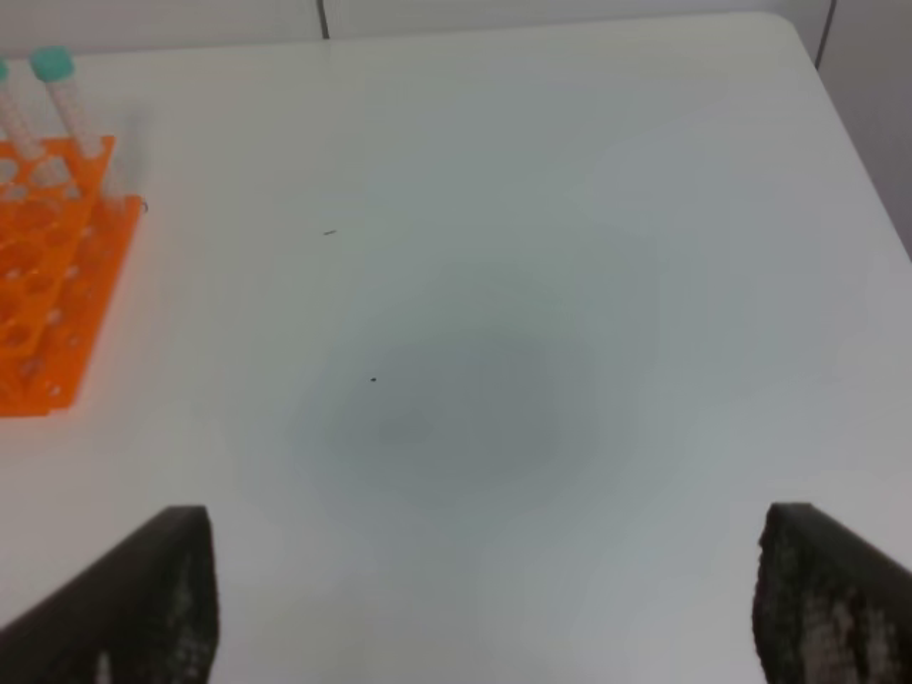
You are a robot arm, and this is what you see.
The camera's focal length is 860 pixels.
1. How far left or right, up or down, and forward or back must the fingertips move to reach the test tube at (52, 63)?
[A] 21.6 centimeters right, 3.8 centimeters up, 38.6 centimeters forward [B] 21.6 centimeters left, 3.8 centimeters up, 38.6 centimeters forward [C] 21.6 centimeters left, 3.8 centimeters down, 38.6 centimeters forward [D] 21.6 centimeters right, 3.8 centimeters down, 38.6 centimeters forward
[B] 21.6 centimeters left, 3.8 centimeters up, 38.6 centimeters forward
